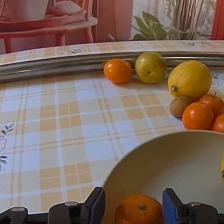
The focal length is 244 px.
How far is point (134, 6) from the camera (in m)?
0.694
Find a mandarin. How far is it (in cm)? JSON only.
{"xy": [140, 218], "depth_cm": 15.1}
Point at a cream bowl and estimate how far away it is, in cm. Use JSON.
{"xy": [169, 163], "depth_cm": 22.8}
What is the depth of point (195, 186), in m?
0.216
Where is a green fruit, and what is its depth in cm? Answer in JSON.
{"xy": [150, 67], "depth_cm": 32.5}
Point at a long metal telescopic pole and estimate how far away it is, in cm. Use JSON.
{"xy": [72, 67], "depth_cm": 34.6}
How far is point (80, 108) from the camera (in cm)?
29.8
